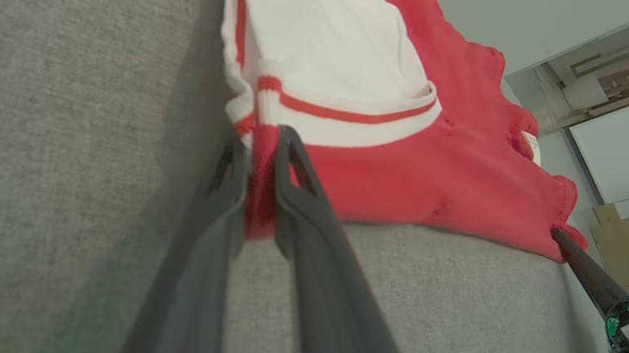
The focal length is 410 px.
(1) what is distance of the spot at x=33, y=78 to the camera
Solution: It's about 8.2 centimeters away.
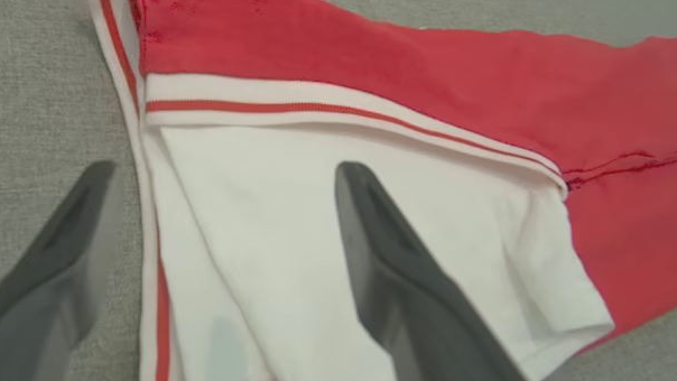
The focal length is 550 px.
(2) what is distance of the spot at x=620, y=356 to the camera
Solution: It's about 25.1 centimeters away.
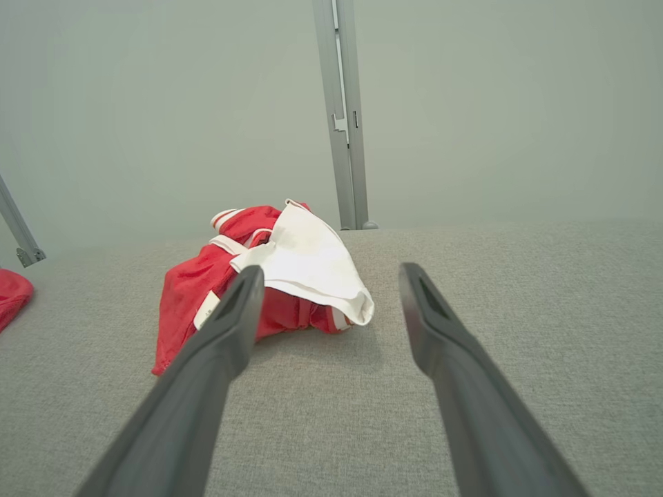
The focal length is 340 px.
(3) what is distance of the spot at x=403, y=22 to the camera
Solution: It's about 65.0 centimeters away.
